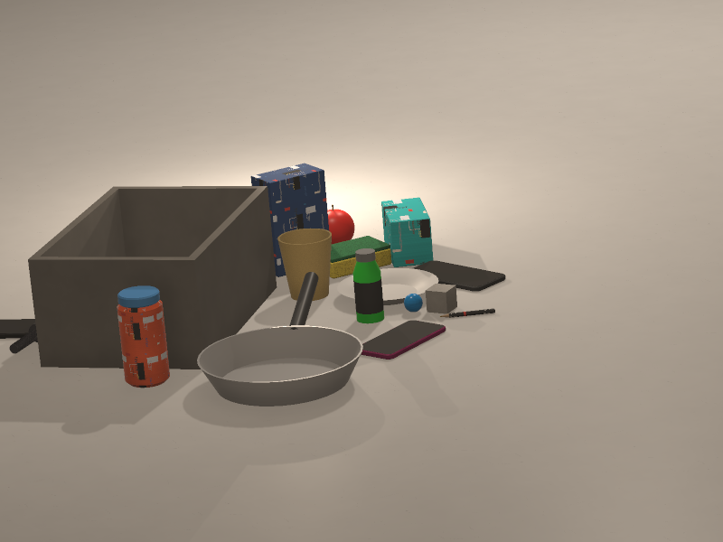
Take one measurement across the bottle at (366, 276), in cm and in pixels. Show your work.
Real size: about 11.6 cm
Opposite edges: (364, 248), (371, 323)
Size in pixels = sqrt((371 - 364)^2 + (323 - 248)^2) = 75 px
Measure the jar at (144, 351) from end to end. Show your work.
Real size: about 14.6 cm
Opposite edges: (137, 287), (148, 386)
Size in pixels = sqrt((148 - 137)^2 + (386 - 287)^2) = 100 px
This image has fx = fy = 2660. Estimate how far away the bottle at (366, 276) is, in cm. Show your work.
Distance = focal length * real size / size in pixels = 2660 * 11.6 / 75 = 411.4 cm
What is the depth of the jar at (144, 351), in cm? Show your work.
Distance = focal length * real size / size in pixels = 2660 * 14.6 / 100 = 388.4 cm
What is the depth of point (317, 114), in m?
5.33
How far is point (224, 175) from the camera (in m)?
4.94
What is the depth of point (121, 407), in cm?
380.2
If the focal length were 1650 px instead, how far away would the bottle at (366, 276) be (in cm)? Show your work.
Distance = focal length * real size / size in pixels = 1650 * 11.6 / 75 = 255.2 cm
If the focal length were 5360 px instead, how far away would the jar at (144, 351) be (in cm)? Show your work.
Distance = focal length * real size / size in pixels = 5360 * 14.6 / 100 = 782.6 cm
